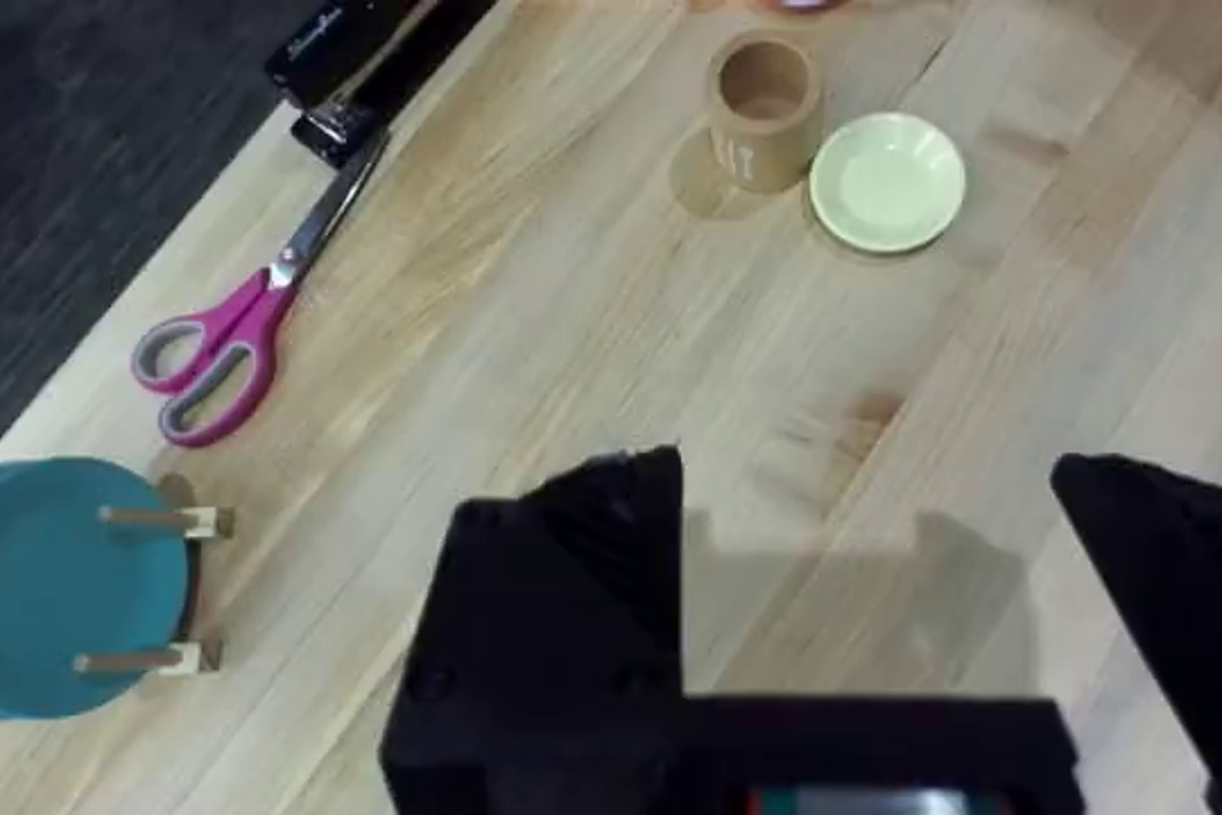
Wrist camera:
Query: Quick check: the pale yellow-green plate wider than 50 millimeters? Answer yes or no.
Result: yes
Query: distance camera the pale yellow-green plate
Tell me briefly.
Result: It's about 435 millimeters away.
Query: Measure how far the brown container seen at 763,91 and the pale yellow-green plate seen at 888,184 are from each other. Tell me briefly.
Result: About 81 millimeters.
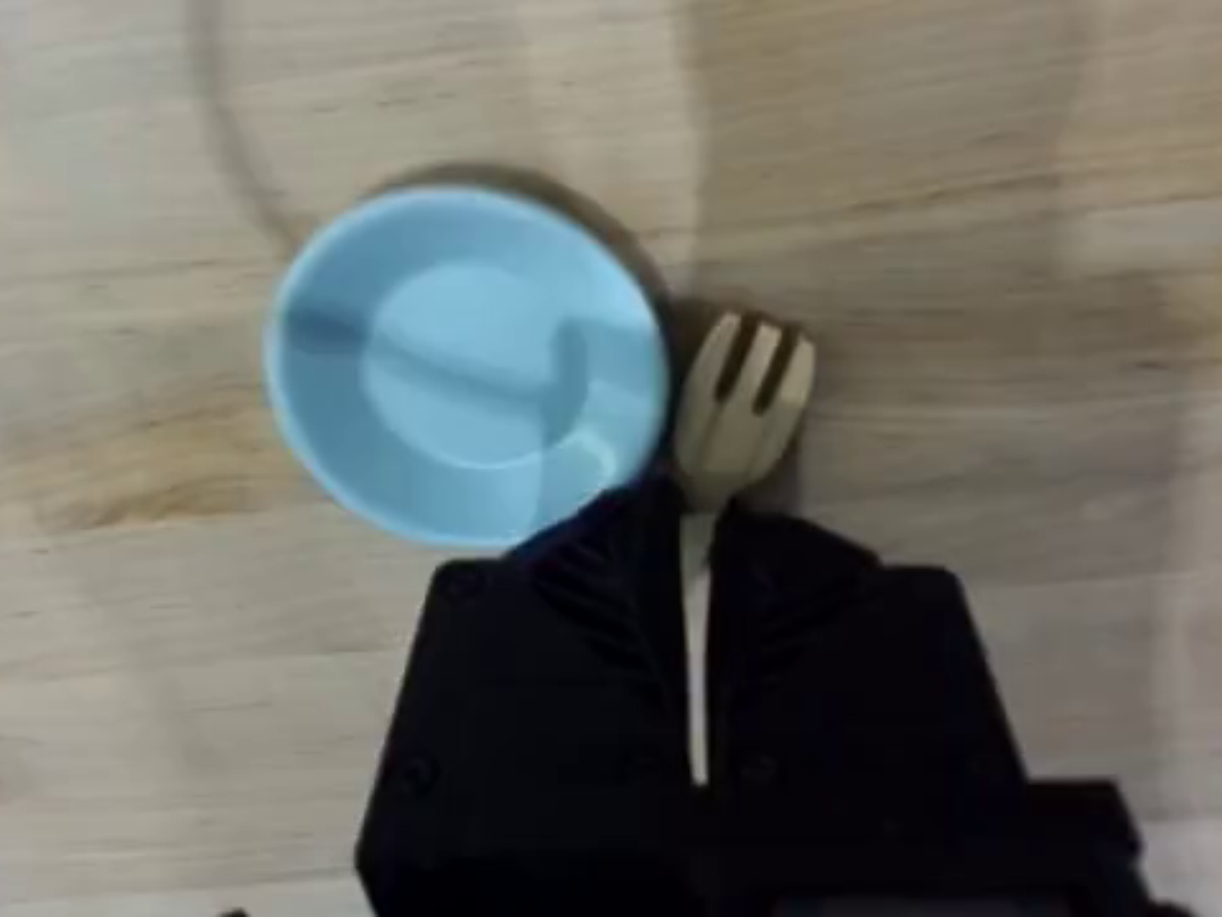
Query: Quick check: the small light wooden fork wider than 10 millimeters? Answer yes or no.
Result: yes
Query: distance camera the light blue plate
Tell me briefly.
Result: It's about 191 millimeters away.
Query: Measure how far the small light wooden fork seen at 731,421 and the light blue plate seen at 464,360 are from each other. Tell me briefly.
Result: About 57 millimeters.
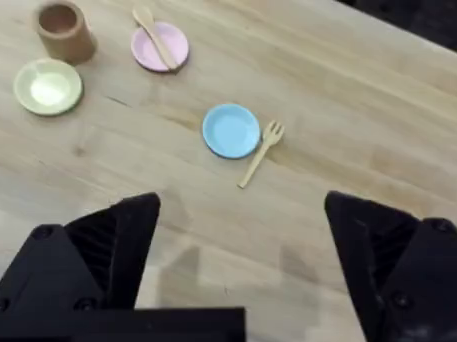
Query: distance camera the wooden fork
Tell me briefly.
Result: It's about 499 millimeters away.
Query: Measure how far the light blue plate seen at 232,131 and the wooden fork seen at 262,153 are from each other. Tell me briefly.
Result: About 51 millimeters.
